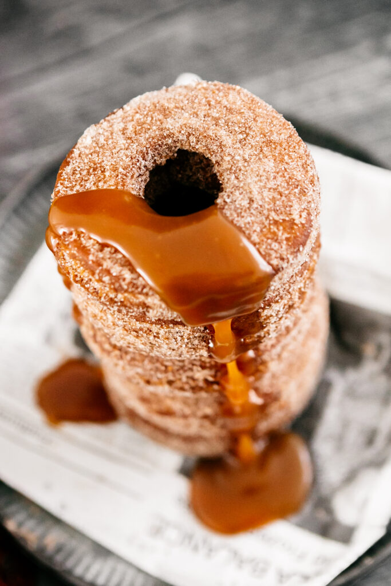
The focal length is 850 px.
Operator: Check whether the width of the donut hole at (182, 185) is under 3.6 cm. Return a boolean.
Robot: true
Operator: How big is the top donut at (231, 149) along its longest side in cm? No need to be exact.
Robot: 8 cm
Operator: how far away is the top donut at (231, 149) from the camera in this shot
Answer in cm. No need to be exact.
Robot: 26 cm
